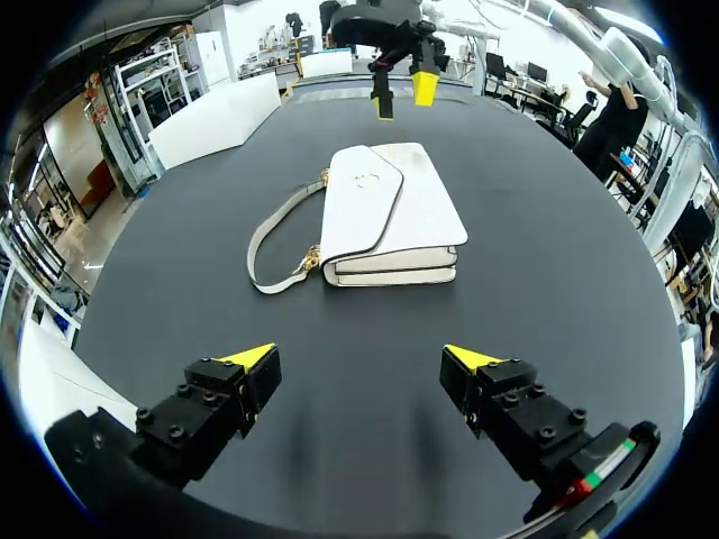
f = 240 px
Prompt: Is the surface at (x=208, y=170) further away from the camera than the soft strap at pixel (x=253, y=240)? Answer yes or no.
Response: Yes

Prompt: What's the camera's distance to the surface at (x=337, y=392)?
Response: ~0.187 m

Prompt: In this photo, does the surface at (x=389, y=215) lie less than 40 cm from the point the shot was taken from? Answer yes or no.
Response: Yes

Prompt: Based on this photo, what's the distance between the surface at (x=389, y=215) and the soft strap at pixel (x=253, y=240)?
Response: ~0.172 m

